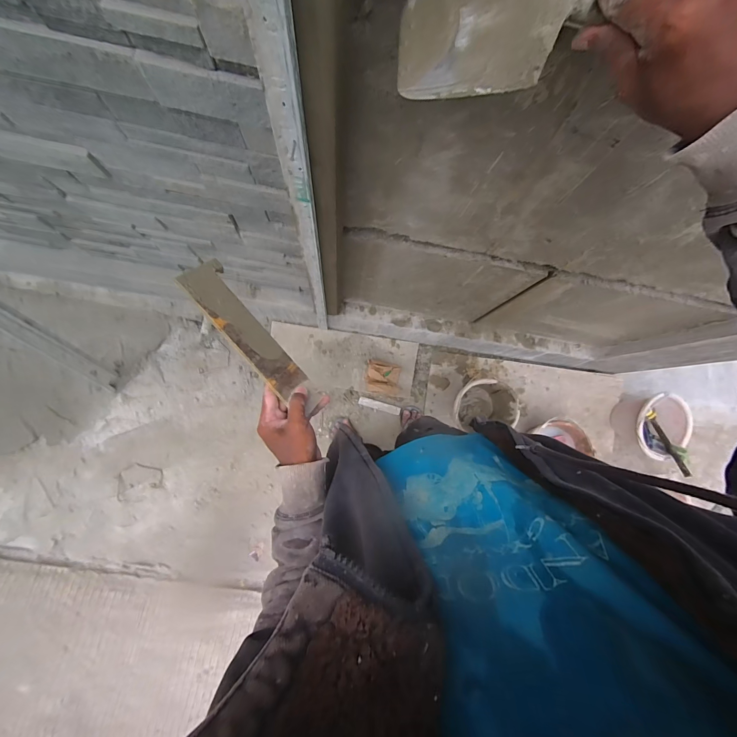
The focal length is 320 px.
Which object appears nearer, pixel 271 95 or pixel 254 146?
pixel 271 95

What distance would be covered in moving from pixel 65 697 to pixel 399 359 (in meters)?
1.681

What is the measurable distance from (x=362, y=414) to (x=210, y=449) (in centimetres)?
60.6

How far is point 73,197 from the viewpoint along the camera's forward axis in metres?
0.722

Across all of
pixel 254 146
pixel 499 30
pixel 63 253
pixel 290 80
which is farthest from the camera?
pixel 63 253

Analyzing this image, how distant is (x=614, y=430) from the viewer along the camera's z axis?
133.7 cm

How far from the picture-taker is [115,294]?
47.93 inches

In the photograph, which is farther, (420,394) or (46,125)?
(420,394)

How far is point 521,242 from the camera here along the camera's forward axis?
622mm

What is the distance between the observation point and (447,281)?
0.843 m

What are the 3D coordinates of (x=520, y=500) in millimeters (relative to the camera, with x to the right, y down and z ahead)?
(122, 106, 256)

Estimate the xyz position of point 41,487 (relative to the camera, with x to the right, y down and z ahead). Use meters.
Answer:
(-1.226, 0.445, 1.191)

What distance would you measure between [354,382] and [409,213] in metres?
0.814

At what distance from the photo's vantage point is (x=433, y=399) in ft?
4.370

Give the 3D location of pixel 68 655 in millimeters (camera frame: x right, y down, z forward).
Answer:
(-1084, 1038, 1150)

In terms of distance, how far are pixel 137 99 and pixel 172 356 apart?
0.992 m

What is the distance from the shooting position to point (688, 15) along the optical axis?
188 millimetres

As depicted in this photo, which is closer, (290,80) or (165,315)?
(290,80)

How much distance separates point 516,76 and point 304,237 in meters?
0.409

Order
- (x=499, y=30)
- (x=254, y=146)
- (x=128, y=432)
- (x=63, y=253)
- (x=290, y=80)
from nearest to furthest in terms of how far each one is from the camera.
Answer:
1. (x=499, y=30)
2. (x=290, y=80)
3. (x=254, y=146)
4. (x=63, y=253)
5. (x=128, y=432)

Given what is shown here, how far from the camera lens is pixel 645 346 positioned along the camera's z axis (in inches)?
38.73

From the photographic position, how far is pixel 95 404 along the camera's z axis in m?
1.237

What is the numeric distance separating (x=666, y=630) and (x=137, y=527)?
5.107ft
